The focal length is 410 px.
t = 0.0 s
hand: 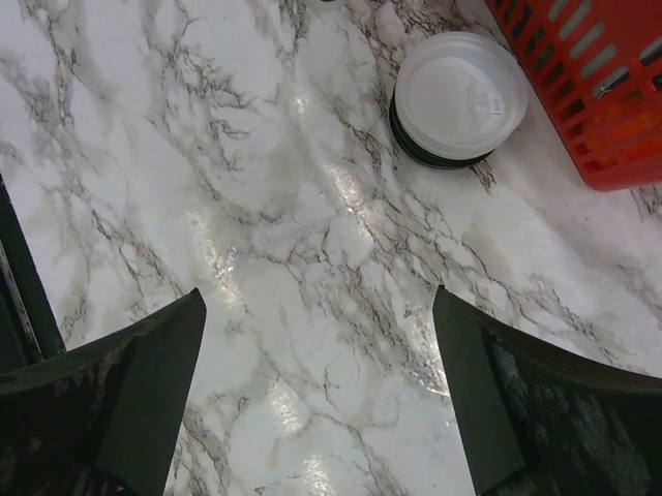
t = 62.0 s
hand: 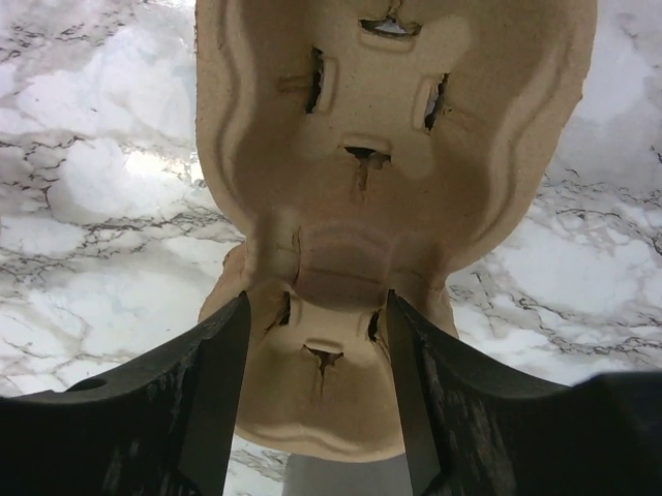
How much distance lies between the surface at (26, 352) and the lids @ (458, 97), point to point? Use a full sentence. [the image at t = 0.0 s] The direct distance between the surface at (26, 352) and the lids @ (458, 97) works out to 0.413 m.
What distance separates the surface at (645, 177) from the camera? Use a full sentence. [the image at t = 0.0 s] From where the picture was taken, the surface at (645, 177) is about 0.248 m away.
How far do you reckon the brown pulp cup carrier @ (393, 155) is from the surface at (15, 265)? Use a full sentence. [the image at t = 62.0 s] A straight line from the brown pulp cup carrier @ (393, 155) to the surface at (15, 265) would be 0.237 m long.
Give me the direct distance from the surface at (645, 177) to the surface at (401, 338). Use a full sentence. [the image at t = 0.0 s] The surface at (645, 177) and the surface at (401, 338) sit about 0.195 m from each other.
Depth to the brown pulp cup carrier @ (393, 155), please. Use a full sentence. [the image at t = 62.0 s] The image puts the brown pulp cup carrier @ (393, 155) at a depth of 0.159 m.
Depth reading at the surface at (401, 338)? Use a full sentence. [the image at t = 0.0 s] Measured from the camera, the surface at (401, 338) is 0.323 m away.
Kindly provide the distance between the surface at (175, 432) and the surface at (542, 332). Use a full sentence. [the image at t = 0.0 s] The segment joining the surface at (175, 432) and the surface at (542, 332) has a length of 0.287 m.
